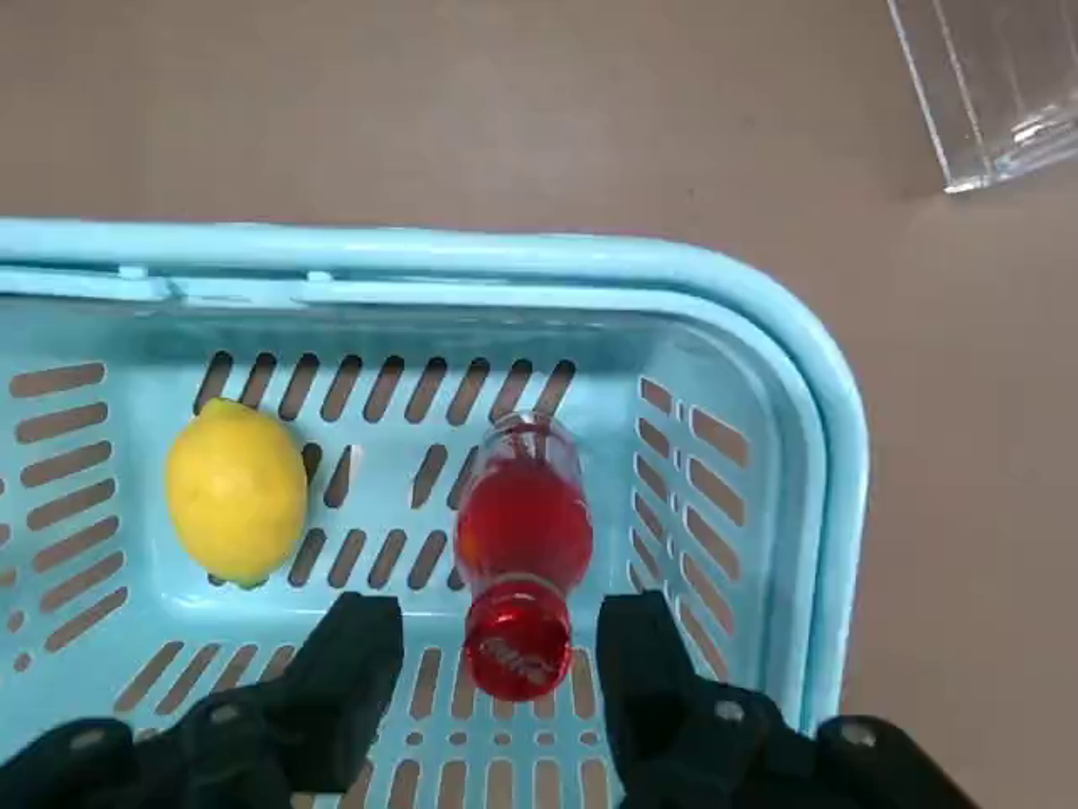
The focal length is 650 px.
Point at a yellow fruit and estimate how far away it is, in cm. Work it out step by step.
Position in the image: (238, 492)
Edge pixels: (176, 434), (297, 547)
Apparent span = sqrt((297 - 176)^2 + (547 - 434)^2) = 166 px
Physical span: about 7.5 cm
Distance = focal length * physical span / apparent span = 650 * 7.5 / 166 = 29.4 cm
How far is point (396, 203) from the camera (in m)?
0.32
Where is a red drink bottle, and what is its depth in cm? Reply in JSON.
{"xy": [517, 557], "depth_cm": 20.2}
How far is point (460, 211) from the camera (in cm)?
32.1
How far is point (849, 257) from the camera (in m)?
0.33
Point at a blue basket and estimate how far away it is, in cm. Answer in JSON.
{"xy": [792, 363], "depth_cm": 16.2}
